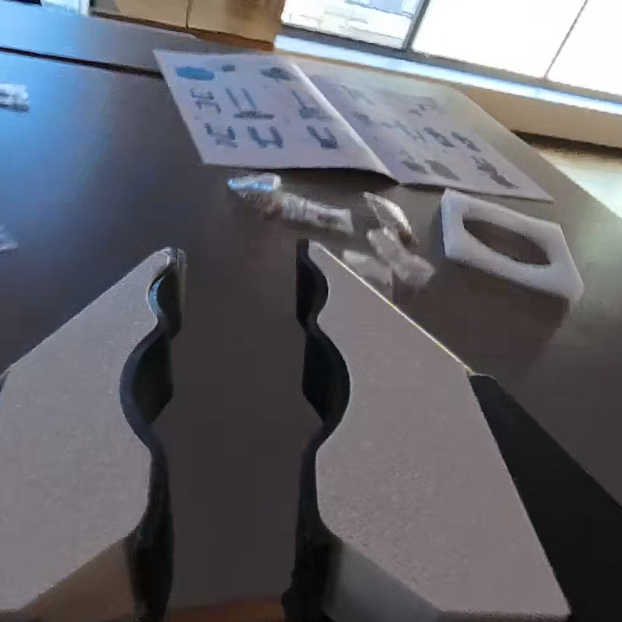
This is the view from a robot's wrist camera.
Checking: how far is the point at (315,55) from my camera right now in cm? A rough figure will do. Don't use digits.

Three hundred seventy-three centimetres.

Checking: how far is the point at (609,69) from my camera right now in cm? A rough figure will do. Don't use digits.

Five hundred four centimetres.

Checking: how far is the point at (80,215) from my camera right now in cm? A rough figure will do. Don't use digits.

Forty-two centimetres.

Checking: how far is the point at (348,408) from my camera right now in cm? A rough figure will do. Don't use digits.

Nine centimetres.

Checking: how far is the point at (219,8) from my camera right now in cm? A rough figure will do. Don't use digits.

Three hundred five centimetres.

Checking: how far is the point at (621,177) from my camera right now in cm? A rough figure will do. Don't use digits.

Four hundred eighty centimetres.

